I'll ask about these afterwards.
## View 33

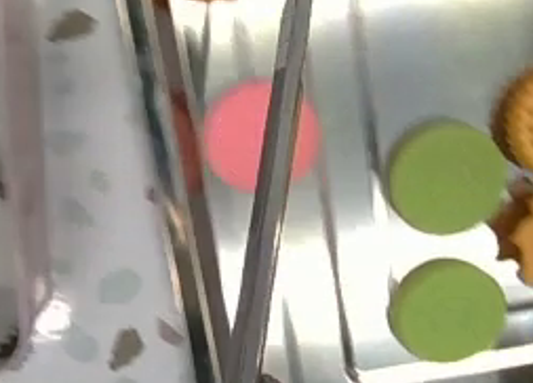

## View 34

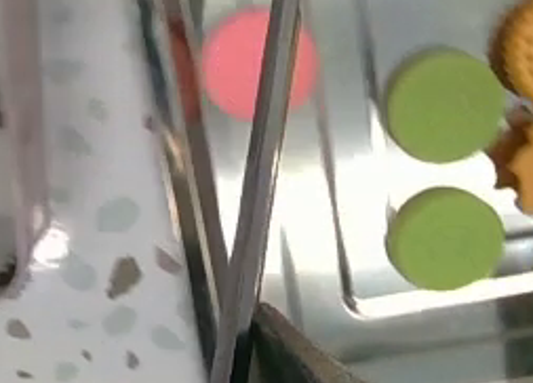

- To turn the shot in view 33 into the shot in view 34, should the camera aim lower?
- yes
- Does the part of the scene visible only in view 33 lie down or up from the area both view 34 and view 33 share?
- up
